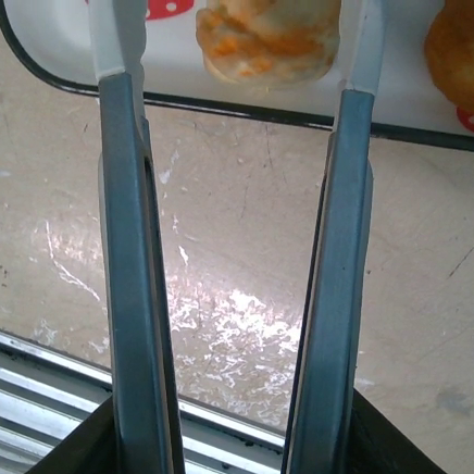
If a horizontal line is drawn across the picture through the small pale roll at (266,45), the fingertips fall below it.
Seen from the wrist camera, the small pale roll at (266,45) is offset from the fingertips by 1.2 cm to the right.
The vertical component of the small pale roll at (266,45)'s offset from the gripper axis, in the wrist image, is 7.0 cm up.
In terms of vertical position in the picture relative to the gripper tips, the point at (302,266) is further up.
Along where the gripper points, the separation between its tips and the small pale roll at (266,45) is 11.4 cm.
